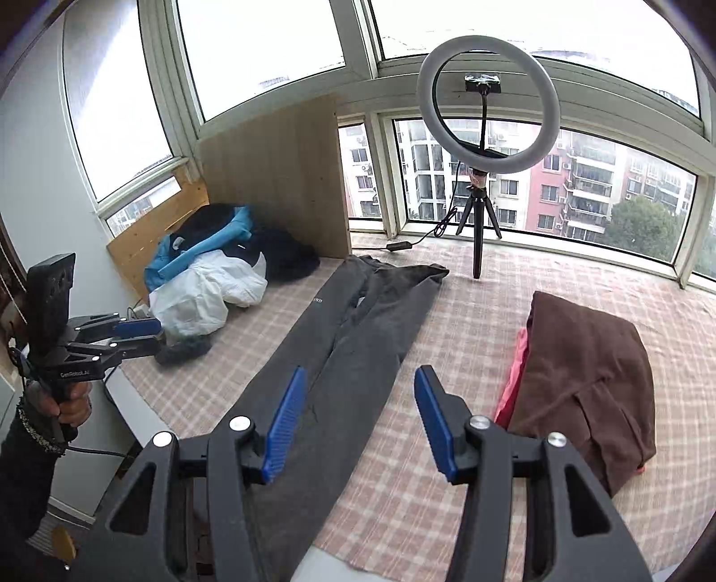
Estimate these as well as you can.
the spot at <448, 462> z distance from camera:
69 mm
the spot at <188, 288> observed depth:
526 mm
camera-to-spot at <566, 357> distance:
297 mm
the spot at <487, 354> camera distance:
403 mm
